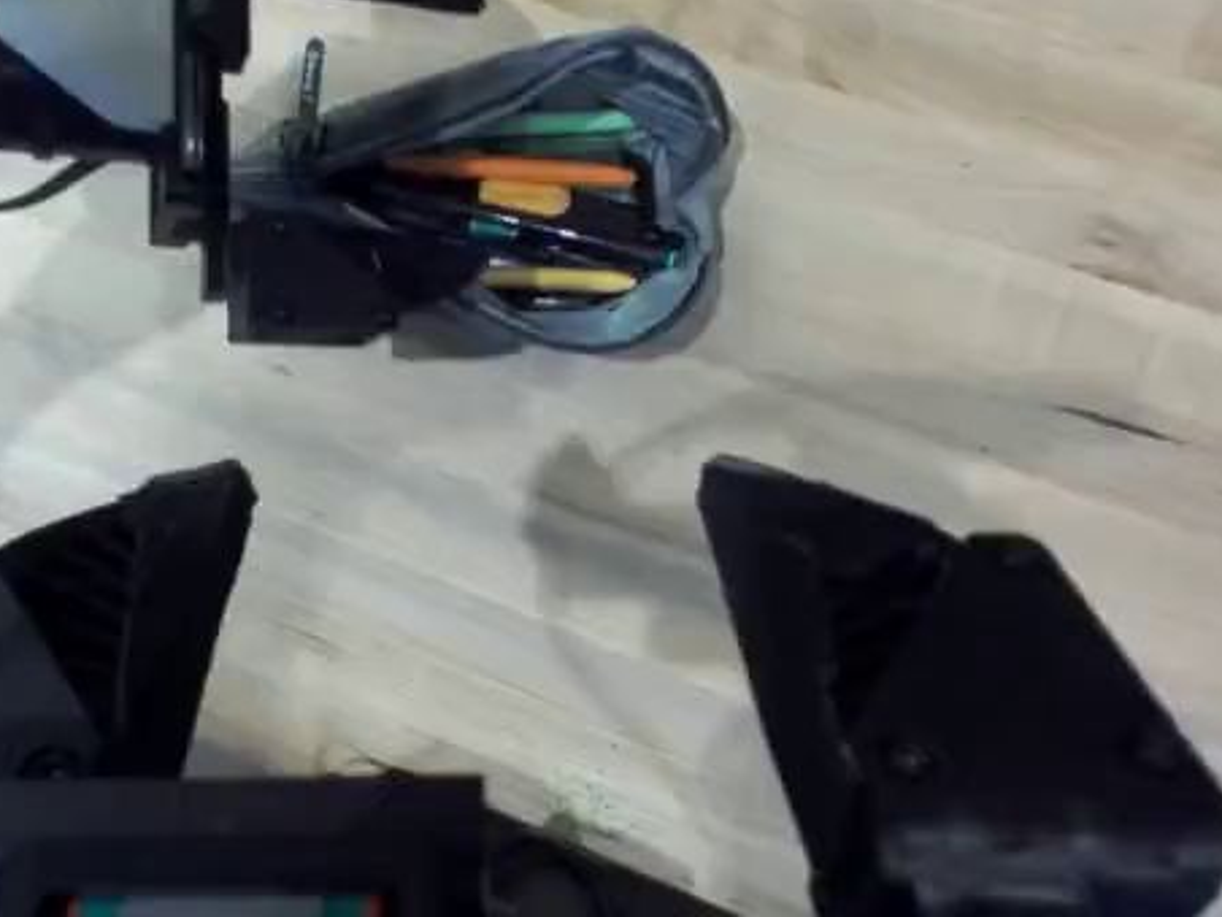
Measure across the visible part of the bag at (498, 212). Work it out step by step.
Actual span ≈ 11.9 cm
Edges: (454, 71), (539, 343)
Span in pixels = √((539 - 454)² + (343 - 71)²) = 285 px
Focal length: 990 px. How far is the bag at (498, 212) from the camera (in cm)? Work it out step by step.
Distance = focal length · actual span / span in pixels = 990 · 11.9 / 285 = 41.3 cm
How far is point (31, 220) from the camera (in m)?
0.532
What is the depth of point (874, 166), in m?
0.449
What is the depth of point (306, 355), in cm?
50.5
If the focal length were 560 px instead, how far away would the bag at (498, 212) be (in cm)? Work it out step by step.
Distance = focal length · actual span / span in pixels = 560 · 11.9 / 285 = 23.4 cm
